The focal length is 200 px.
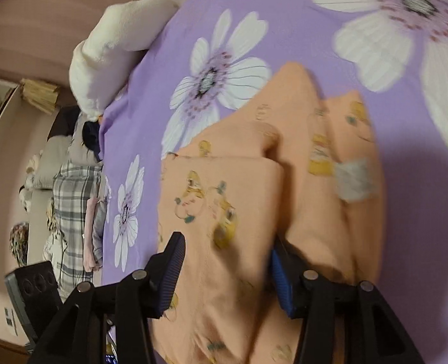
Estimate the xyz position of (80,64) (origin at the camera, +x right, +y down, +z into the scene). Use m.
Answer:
(-0.349, -0.290, 0.318)

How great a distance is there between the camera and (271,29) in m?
0.170

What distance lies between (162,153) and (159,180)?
4.7 centimetres

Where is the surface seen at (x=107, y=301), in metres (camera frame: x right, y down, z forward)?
(-0.049, 0.049, 0.060)

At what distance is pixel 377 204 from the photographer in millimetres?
74

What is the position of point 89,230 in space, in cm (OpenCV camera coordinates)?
(-47.2, 16.6, 56.0)

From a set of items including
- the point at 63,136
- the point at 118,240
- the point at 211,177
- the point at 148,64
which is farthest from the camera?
the point at 63,136

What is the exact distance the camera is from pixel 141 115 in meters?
0.446

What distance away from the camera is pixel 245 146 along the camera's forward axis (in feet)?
0.445

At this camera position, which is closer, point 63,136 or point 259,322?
point 259,322

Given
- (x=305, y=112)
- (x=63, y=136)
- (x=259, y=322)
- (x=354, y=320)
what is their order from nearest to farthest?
(x=354, y=320)
(x=259, y=322)
(x=305, y=112)
(x=63, y=136)

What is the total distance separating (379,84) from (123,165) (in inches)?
21.84

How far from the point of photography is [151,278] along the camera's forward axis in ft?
0.246

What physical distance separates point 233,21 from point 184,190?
0.825 ft

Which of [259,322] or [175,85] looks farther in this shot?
[175,85]

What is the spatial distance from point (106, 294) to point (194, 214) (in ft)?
0.340

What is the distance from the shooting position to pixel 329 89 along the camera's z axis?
0.373 feet

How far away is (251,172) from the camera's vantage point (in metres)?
0.119

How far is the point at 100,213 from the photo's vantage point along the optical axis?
0.603 m

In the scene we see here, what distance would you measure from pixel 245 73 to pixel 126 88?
0.436 m

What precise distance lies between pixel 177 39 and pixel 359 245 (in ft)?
1.428

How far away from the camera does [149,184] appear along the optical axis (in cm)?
32.2

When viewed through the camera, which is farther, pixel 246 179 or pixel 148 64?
pixel 148 64
